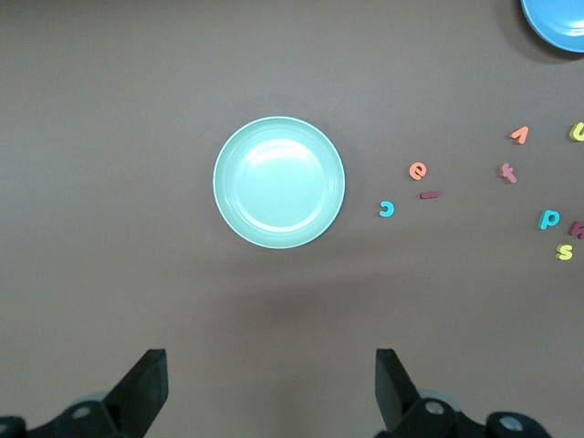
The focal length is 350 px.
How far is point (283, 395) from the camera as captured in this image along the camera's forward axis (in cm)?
60.4

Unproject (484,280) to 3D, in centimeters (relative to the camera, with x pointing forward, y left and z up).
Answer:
(56.9, -30.8, -9.3)

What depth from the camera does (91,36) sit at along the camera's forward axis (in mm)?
528

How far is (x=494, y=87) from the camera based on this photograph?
52.8 centimetres

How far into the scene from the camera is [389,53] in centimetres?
52.4

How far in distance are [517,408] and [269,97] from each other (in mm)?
661

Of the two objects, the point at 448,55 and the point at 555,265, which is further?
the point at 555,265

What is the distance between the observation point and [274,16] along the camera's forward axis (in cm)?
52.0

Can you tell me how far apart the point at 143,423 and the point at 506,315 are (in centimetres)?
61.0

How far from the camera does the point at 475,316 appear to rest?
578 mm

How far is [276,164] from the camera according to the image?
54.4 cm

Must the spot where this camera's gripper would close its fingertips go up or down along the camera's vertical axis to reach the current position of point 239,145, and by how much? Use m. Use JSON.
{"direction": "up", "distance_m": 0.179}

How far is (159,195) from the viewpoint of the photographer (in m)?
0.56

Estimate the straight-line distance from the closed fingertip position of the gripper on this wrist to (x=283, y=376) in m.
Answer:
0.48

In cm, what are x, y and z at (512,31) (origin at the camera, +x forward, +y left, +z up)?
(51.7, -32.1, 28.3)

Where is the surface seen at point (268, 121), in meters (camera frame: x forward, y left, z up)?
(0.523, 0.039, 0.150)

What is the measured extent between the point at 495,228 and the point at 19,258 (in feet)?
2.54

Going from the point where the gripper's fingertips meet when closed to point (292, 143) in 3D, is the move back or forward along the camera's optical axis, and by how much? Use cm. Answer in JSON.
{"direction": "forward", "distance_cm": 37.3}

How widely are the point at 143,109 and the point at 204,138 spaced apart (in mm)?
104

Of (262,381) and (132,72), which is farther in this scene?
(262,381)

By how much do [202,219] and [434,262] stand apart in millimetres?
379

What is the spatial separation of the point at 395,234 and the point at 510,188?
0.630ft

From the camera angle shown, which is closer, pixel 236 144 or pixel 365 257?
pixel 236 144

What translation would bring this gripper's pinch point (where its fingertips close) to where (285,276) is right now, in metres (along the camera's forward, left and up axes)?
(0.410, 0.005, -0.024)

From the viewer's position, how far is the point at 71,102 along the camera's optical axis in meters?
0.54
